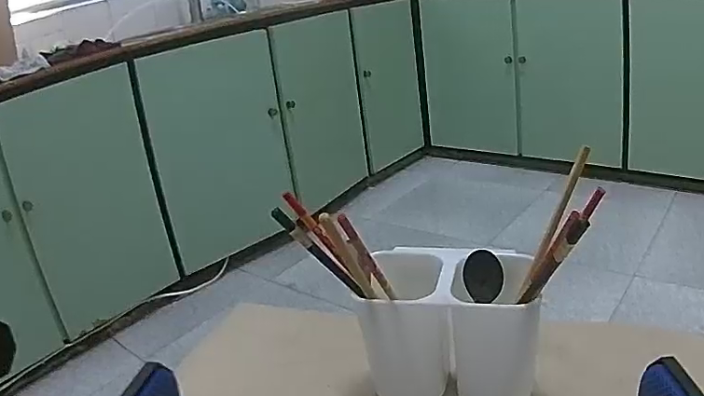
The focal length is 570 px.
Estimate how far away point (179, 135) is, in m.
1.589
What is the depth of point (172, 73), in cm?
153.2
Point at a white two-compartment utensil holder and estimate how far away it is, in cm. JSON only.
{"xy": [421, 337], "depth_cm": 44.8}
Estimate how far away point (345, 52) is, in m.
2.119
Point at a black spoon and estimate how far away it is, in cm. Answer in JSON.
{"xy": [483, 274], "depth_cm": 46.8}
